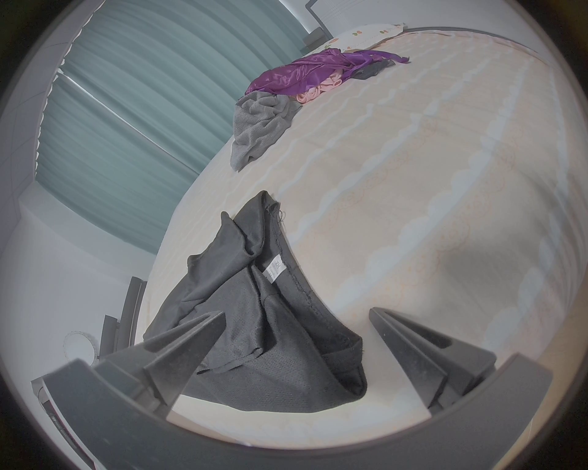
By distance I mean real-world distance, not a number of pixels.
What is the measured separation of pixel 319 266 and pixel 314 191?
8.5 centimetres

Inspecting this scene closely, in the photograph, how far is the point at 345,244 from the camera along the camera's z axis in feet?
0.383

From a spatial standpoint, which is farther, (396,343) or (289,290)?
(289,290)

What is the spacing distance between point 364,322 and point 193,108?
5.833 feet

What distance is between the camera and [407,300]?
0.074 m

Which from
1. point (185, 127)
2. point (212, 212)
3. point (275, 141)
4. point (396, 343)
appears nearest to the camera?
point (396, 343)

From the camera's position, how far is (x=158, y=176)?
1.325m

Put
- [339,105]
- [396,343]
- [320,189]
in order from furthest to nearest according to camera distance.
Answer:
[339,105] > [320,189] > [396,343]

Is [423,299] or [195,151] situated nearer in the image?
[423,299]

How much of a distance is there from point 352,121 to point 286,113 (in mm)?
227

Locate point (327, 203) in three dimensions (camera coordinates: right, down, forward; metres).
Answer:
(0.032, -0.030, 0.147)

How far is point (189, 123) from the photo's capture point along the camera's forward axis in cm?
109.8

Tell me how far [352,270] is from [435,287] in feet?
0.175

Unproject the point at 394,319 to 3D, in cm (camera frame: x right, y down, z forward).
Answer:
(5.1, 4.2, 6.6)

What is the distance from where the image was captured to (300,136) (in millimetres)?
253

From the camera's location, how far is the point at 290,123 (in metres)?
0.333

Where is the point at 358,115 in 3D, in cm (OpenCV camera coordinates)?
(9.2, -17.0, 18.3)

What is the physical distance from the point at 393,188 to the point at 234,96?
5.365 ft

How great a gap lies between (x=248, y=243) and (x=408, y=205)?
0.528 ft

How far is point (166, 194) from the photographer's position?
1.486m

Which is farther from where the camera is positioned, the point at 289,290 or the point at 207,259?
the point at 207,259

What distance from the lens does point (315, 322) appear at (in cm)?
10.0

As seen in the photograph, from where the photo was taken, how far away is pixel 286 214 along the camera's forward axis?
179mm
